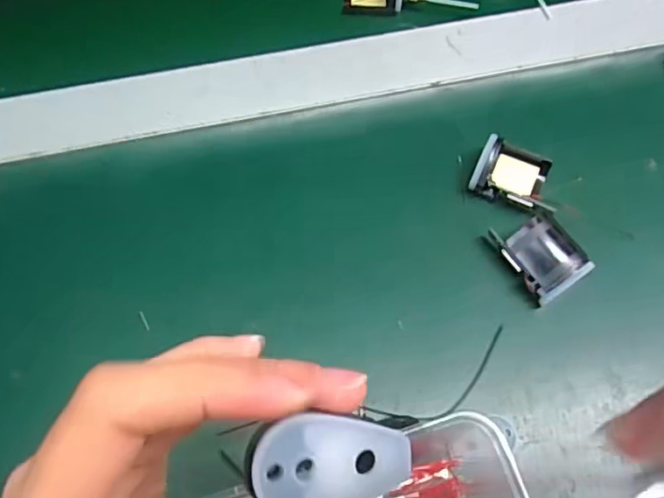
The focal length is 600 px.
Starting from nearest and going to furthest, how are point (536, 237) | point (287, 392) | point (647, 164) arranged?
point (287, 392) → point (536, 237) → point (647, 164)

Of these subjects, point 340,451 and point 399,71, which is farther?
point 399,71

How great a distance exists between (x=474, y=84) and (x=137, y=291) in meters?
0.249

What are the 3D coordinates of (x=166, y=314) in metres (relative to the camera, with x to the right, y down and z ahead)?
(-0.093, 0.037, 0.335)

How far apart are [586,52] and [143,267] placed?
31.9 centimetres

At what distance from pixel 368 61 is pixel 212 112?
0.360ft

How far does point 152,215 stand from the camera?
1.174 ft

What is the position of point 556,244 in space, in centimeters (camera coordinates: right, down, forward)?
(12.2, -0.2, 32.3)

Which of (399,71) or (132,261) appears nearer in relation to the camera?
(132,261)

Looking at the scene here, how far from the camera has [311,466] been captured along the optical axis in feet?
0.417

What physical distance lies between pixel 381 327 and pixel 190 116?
183mm

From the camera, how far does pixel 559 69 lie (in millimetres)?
397

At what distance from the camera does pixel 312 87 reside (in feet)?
1.288

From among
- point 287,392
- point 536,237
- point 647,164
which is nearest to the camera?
point 287,392

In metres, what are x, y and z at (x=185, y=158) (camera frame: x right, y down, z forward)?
(-0.090, -0.055, 0.366)

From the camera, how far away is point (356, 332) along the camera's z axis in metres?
0.333

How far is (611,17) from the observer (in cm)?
40.9

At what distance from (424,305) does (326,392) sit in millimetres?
212

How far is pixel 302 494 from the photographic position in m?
0.126

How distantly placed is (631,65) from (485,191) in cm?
14.7

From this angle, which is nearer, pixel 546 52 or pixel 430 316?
pixel 430 316

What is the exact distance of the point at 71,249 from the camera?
35.0 cm

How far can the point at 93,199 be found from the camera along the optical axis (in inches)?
14.16
